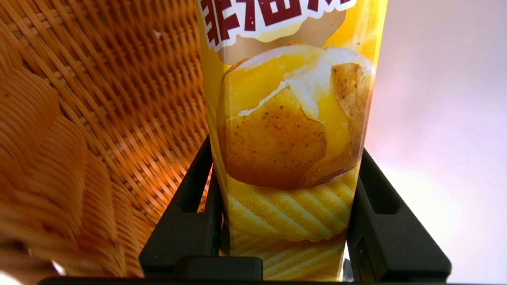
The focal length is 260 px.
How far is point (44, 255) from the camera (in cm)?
6.8
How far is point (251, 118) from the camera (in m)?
0.073
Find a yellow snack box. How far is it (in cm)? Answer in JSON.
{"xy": [289, 58], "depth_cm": 6.7}
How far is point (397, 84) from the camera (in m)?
0.338
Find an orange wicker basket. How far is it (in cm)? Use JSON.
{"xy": [103, 119], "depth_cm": 14.1}
